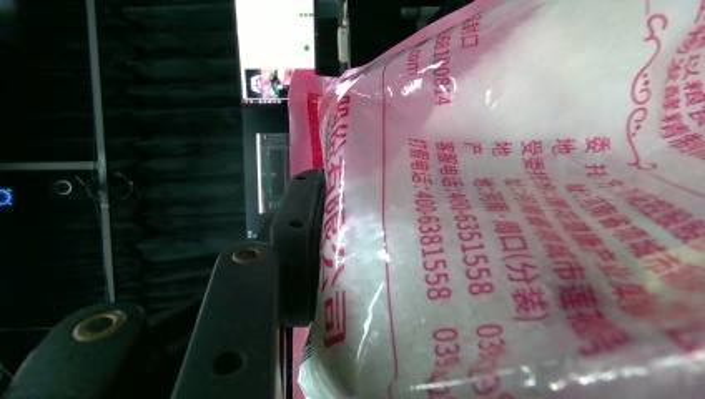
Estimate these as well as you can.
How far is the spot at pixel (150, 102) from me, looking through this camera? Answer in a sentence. The depth is 2.52 metres.
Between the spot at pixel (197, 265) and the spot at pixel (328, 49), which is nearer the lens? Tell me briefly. The spot at pixel (328, 49), by the look of it.
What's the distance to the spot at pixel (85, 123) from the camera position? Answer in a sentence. Its depth is about 2.49 metres.
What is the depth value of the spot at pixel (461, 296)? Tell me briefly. Maybe 0.07 metres.
